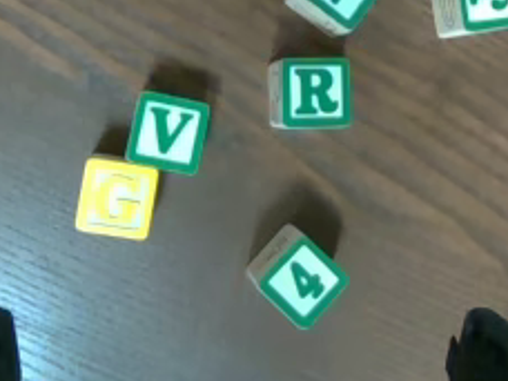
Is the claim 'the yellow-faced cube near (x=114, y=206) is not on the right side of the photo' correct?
Yes.

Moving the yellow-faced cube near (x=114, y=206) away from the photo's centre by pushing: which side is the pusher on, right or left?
Right.

